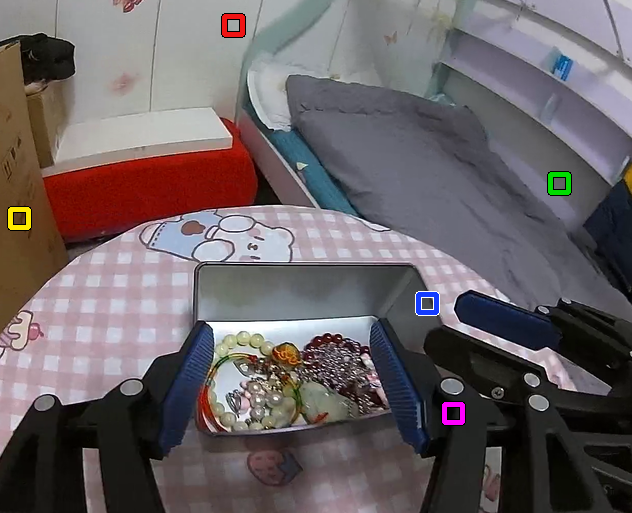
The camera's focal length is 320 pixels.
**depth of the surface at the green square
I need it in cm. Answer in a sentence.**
From the look of it, the surface at the green square is 115.5 centimeters from the camera.

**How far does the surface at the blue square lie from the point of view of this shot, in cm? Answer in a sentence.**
From the look of it, the surface at the blue square is 19.5 centimeters from the camera.

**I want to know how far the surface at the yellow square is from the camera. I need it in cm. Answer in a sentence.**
The camera's distance to the surface at the yellow square comes out to 47.4 centimeters.

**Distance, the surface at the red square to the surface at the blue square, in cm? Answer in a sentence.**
The direct distance between the surface at the red square and the surface at the blue square works out to 124.9 centimeters.

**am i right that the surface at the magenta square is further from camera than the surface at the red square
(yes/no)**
no

